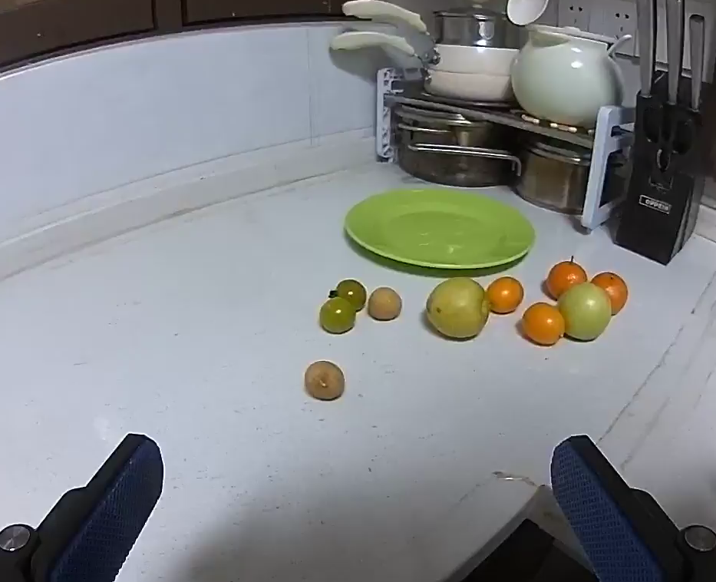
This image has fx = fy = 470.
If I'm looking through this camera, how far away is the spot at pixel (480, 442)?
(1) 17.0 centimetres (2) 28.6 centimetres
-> 2
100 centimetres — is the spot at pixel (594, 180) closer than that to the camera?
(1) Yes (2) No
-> 1
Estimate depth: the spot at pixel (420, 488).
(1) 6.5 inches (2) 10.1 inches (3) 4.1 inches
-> 2
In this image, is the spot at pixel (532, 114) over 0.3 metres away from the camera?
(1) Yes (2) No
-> 1
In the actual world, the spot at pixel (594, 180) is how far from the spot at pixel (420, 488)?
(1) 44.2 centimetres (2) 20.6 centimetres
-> 1
